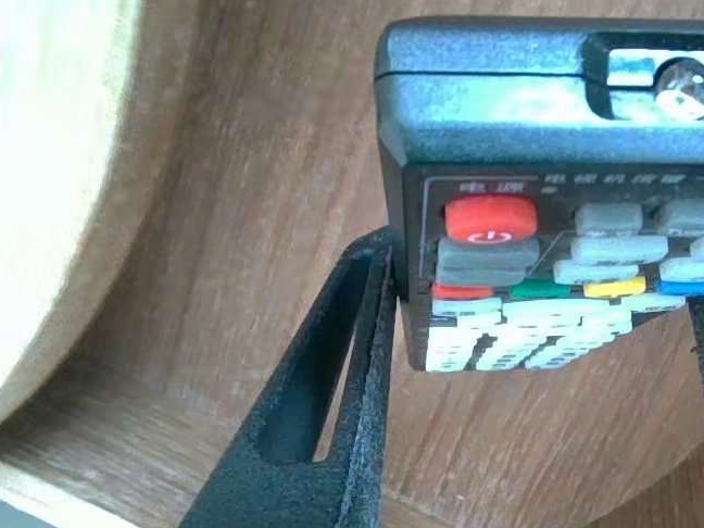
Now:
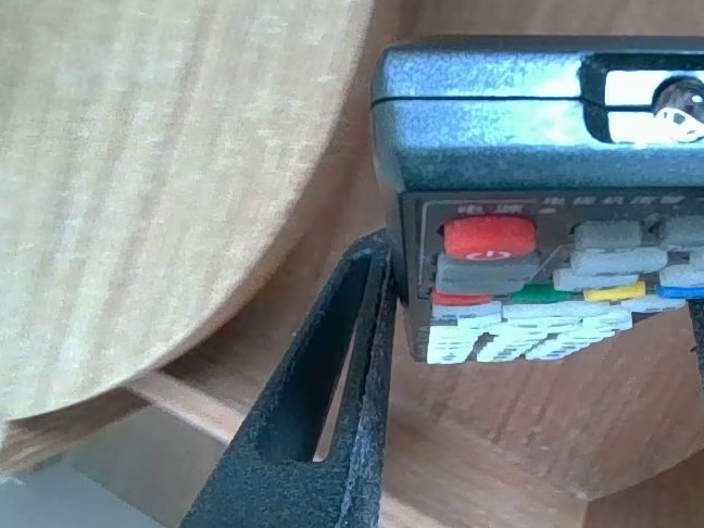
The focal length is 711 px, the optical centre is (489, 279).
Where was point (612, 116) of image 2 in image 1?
moved
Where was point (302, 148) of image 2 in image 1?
[82, 182]
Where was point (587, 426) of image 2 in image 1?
[507, 471]
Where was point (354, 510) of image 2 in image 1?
on the gripper
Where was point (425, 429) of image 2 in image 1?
hidden
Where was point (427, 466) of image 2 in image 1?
out of view
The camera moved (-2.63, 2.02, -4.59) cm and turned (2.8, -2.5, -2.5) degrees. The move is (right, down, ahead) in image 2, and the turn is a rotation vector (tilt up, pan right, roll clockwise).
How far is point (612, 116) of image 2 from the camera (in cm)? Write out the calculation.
Same point in image 1: it moved, so can't triangulate
Depth by eye ≈ 5.8 cm
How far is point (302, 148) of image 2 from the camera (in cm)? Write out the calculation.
Same point in image 1: (82, 182)
Lens distortion: small
Corrected for the turn = (82, 182) rotated by (-2.8, 2.5, 2.5) degrees = (128, 203)
Shift in x = 128 - 302 = -174 px
Pixels from centre = 128 - 489 = -361 px
Depth = (focal length · move right - pixels from centre · move ahead) / shift = (711 · (-2.63) - (-361) · (-4.59)) / (-174) = (-1869.93 - 1656.99) / (-174) = -3526.92 / (-174) = 20.3 cm
